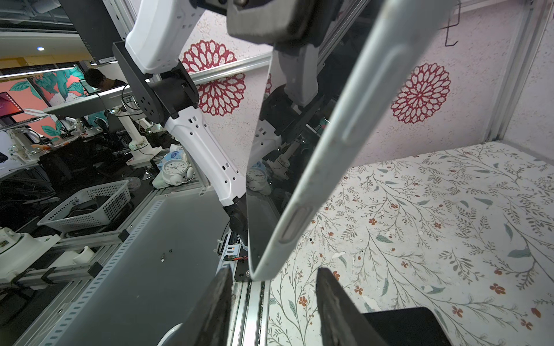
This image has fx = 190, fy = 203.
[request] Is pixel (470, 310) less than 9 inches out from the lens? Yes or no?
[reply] no
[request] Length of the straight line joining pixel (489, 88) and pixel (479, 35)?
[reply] 6.4 inches
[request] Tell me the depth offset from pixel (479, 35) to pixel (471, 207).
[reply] -3.5 inches
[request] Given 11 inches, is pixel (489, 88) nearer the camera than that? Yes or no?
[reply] no
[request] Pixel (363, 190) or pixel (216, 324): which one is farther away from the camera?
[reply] pixel (363, 190)
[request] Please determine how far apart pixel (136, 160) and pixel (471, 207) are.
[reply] 56.6 inches
